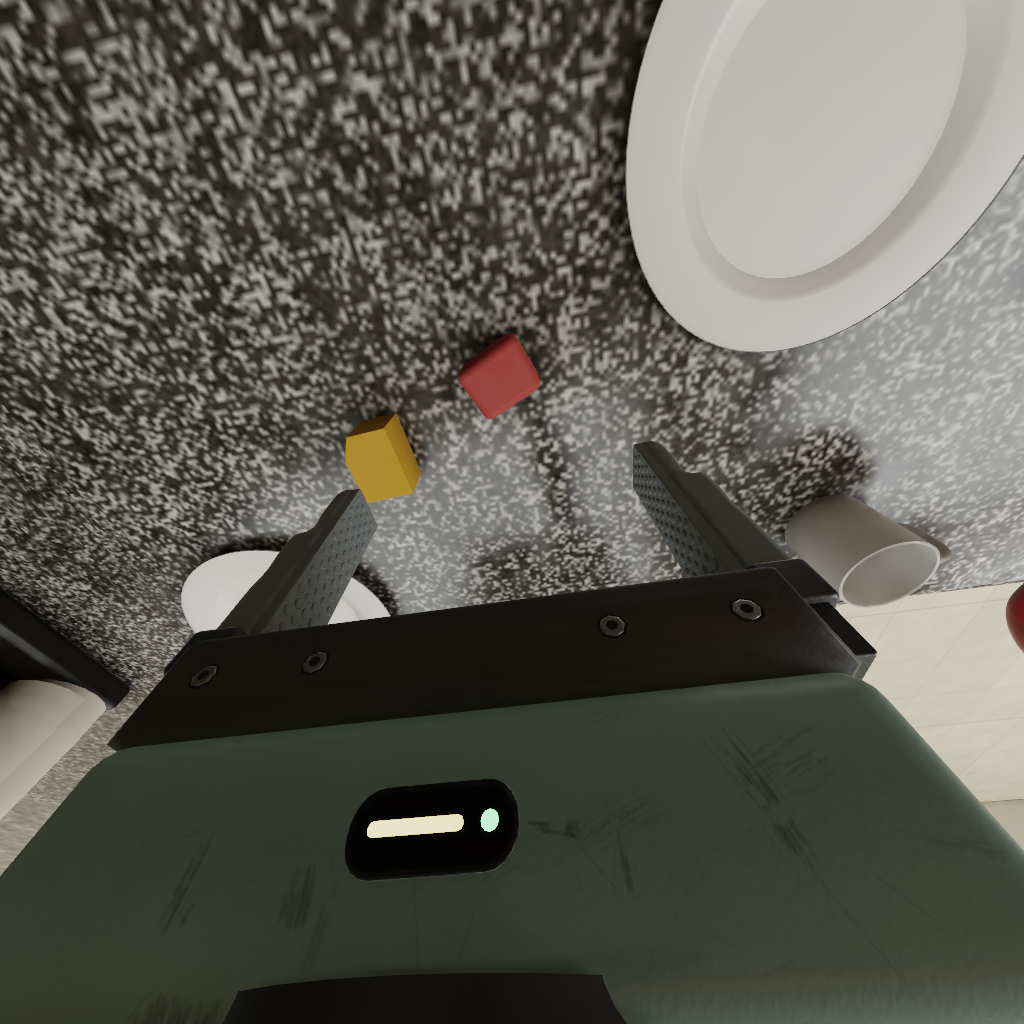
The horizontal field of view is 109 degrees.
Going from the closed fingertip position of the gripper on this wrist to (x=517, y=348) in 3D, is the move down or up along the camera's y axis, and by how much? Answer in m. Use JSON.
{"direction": "up", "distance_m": 0.124}

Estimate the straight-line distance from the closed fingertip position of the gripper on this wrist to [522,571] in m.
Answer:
0.344

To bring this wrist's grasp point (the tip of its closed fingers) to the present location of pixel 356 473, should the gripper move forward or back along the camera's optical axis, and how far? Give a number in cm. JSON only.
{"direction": "forward", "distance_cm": 19.9}

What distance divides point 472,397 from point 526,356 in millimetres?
57

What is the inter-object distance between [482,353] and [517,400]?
0.161 feet

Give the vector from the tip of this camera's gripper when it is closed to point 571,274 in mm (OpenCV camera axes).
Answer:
(56, -188, 152)

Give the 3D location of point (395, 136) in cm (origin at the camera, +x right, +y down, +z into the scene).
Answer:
(-8.2, -26.5, 25.8)

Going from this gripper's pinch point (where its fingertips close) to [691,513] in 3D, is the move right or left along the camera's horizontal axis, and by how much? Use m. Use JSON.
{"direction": "right", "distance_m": 0.055}

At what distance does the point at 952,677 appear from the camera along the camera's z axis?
2.278m

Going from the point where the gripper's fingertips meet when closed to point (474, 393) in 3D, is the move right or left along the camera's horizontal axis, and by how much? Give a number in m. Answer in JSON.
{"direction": "left", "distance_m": 0.026}

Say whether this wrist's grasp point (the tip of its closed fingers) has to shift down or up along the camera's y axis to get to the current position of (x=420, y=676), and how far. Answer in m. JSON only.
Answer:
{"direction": "down", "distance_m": 0.036}

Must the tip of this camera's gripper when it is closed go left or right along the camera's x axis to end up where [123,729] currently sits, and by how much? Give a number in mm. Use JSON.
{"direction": "left", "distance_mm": 56}

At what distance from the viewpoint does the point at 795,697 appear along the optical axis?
4.5 centimetres

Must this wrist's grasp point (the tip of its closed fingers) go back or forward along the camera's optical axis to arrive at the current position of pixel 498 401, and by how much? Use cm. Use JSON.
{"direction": "forward", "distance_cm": 16.9}

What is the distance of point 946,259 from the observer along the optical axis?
0.302 meters

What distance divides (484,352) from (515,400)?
0.155 feet

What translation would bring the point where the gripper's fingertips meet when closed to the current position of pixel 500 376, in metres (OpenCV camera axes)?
(-0.004, -0.105, 0.157)

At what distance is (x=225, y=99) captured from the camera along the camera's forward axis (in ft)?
0.810

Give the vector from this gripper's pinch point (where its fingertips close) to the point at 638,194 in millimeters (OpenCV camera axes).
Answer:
(97, -219, 111)

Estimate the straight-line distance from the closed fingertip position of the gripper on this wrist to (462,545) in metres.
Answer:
0.316
